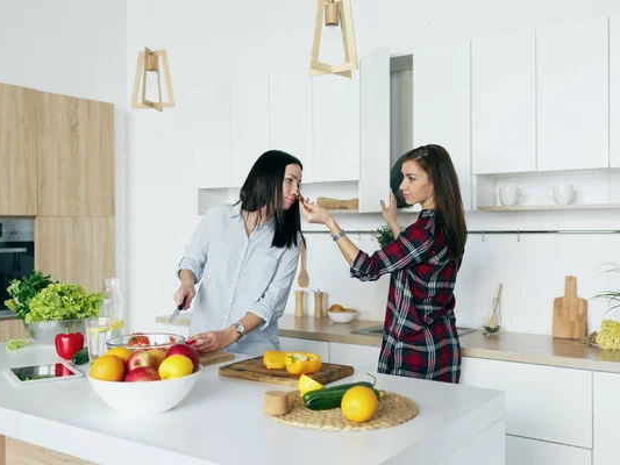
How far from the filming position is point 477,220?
139 inches

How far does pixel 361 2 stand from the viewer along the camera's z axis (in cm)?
392

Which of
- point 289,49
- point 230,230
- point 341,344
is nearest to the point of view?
point 230,230

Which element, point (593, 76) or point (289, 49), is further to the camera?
point (289, 49)

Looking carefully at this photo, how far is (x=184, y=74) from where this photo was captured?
186 inches

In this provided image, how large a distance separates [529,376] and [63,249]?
119 inches

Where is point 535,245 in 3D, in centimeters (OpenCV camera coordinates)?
(111, 7, 335)

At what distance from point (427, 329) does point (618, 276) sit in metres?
1.09

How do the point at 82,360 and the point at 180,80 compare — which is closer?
the point at 82,360

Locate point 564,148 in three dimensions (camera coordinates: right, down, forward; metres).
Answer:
(1.11, -0.37, 2.97)

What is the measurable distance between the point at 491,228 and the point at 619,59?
101cm

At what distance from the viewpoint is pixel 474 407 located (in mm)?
1644

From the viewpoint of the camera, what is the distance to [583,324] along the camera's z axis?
10.3 feet

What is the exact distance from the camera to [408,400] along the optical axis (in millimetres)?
1682

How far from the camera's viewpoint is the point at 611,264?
315cm

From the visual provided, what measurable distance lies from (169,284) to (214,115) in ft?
4.16

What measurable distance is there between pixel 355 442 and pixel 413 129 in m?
2.28

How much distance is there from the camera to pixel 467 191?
10.6ft

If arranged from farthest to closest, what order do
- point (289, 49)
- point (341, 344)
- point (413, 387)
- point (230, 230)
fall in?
point (289, 49) > point (341, 344) > point (230, 230) > point (413, 387)

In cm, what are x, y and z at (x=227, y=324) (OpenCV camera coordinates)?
(-32, 36, 268)

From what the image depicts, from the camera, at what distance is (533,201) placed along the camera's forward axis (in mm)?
3344

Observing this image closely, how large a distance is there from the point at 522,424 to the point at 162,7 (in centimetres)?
371

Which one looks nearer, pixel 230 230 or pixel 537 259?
pixel 230 230
